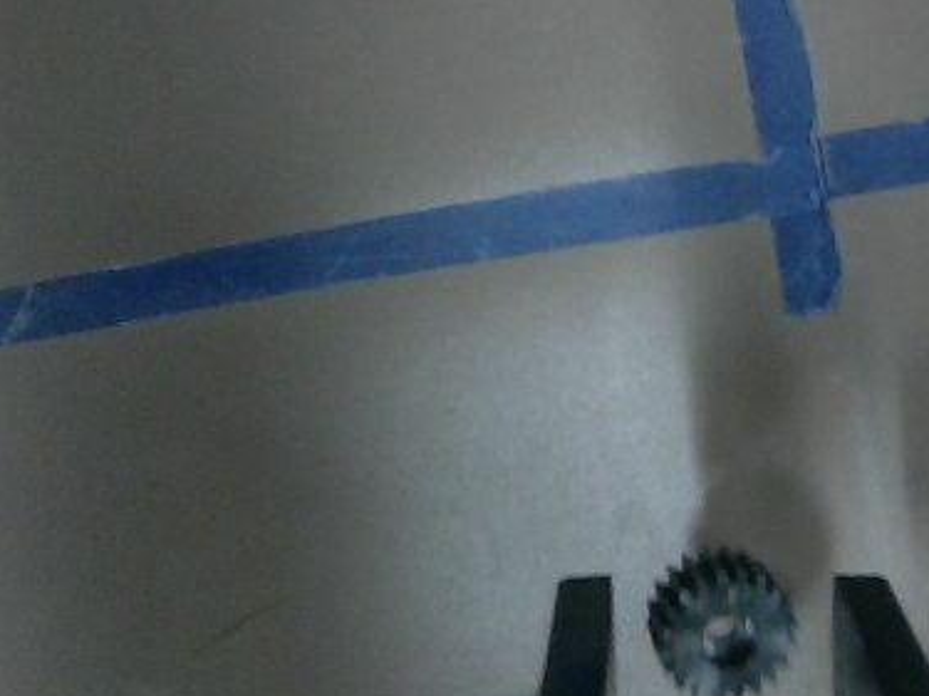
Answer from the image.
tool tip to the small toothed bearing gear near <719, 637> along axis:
2.9 cm.
